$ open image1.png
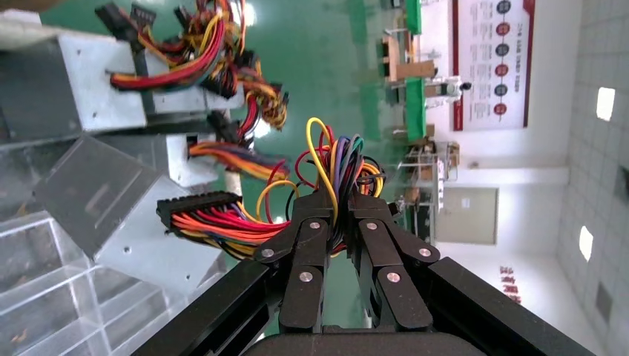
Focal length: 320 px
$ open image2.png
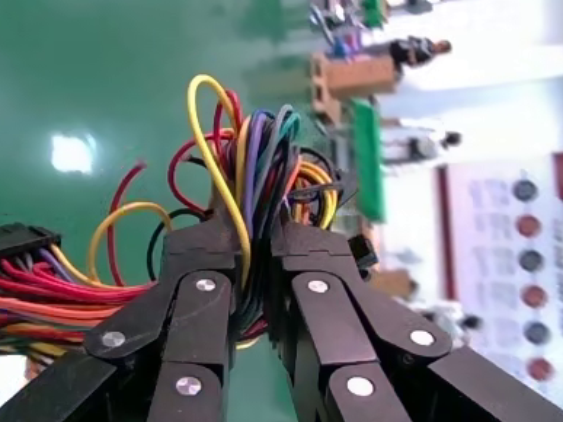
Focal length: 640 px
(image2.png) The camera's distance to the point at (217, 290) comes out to 11 cm.
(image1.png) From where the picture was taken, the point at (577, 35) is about 370 cm away.
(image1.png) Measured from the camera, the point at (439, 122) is 435 cm away.
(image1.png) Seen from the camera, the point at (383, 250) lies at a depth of 10 cm.
